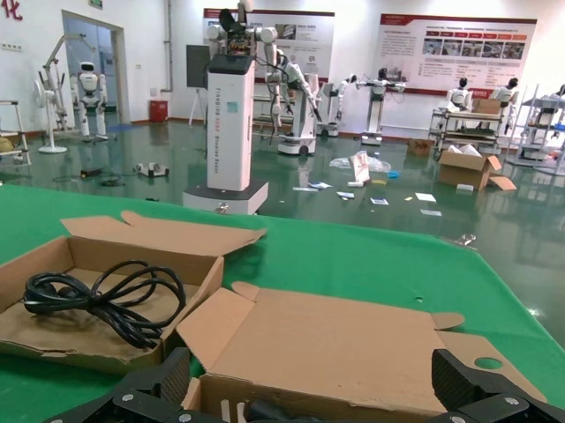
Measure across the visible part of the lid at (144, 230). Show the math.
Physical span ≈ 30.9 cm
Edge pixels: (62, 219), (248, 244)
Span in pixels = √((248 − 62)² + (244 − 219)²) = 188 px
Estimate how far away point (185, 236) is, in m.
0.638
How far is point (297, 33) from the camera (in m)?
6.073
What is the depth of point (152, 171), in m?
3.998
